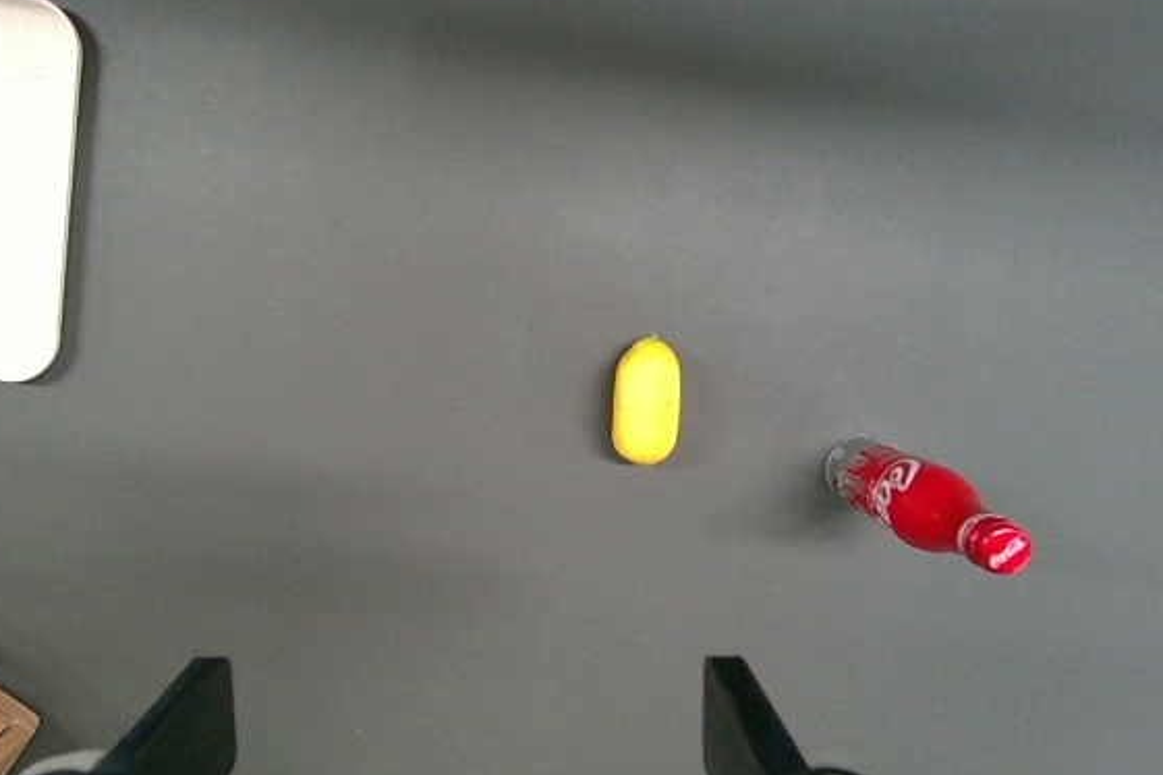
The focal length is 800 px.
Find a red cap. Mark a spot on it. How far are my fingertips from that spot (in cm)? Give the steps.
Where the fingertips would meet: pixel (458, 673), depth: about 15.5 cm
Red cap: pixel (1000, 548), depth: about 40.1 cm
Forward = object depth - fingertip depth = 40.1 - 15.5 = 24.6 cm
Right of the fingertips: about 25.8 cm
Down from the fingertips: about 2.2 cm
Straight-line distance = sqrt(forward^2 + right^2 + down^2) = sqrt(24.6^2 + 25.8^2 + 2.2^2) = 35.7 cm
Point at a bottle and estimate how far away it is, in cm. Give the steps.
Position in the image: (921, 500)
Opposite edges: (912, 543), (948, 471)
Apparent span = sqrt((948 - 912)^2 + (543 - 471)^2) = 80 px
Real span: about 4.8 cm
Depth = focal length * real span / apparent span = 800 * 4.8 / 80 = 48.0 cm
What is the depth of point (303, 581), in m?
0.60
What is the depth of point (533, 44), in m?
0.54
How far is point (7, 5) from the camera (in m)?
0.54
